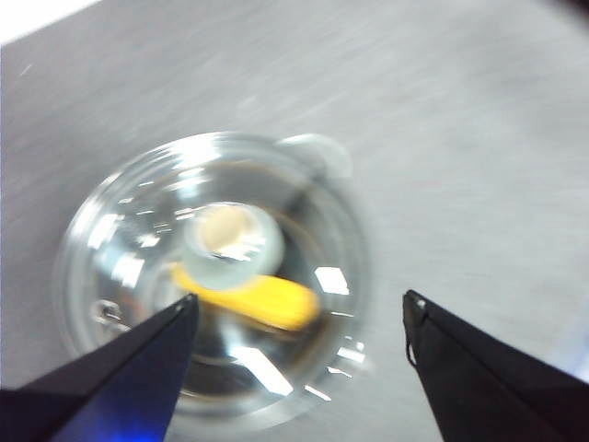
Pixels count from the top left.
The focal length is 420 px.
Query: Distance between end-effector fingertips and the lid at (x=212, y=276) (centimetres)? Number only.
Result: 18.1
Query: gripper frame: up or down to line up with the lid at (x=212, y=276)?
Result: down
